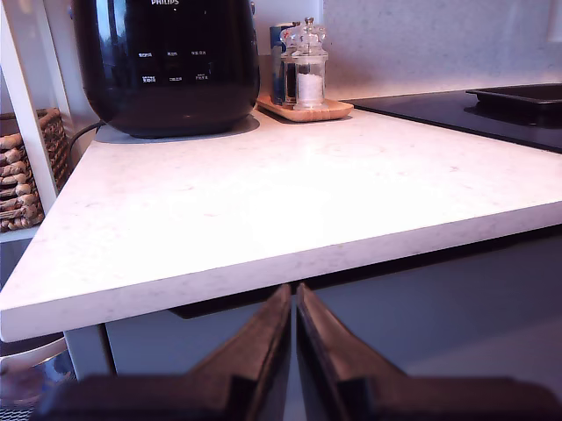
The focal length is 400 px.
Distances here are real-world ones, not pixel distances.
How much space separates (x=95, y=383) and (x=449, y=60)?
0.992 meters

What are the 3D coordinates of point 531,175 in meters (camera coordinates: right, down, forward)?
(0.205, -0.029, 0.336)

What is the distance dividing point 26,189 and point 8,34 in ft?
0.657

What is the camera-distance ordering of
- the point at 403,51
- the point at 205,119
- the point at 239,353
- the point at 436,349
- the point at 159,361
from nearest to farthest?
the point at 239,353 → the point at 159,361 → the point at 436,349 → the point at 205,119 → the point at 403,51

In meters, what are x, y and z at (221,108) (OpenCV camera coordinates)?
(-0.083, -0.132, 0.514)

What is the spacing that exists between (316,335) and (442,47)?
937 millimetres

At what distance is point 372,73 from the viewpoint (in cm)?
84.7

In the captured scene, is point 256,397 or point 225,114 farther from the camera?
point 225,114

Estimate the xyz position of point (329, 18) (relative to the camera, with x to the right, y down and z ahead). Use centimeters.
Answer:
(8.5, -37.5, 78.3)

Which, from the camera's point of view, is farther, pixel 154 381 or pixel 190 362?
pixel 190 362

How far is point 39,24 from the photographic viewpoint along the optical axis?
0.708 m

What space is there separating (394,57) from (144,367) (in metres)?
0.813

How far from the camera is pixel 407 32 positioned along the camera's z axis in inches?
33.11

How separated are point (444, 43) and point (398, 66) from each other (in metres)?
0.121

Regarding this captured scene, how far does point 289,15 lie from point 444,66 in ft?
1.246

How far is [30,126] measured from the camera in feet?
1.774

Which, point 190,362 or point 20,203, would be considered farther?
point 20,203

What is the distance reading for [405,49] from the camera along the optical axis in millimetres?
852

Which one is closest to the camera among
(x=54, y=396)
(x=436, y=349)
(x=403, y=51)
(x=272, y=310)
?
(x=54, y=396)

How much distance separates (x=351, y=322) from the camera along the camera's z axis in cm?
24.5

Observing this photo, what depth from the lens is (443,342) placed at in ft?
0.876

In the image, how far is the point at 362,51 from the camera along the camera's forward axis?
2.704 ft

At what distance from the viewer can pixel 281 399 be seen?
10.7cm
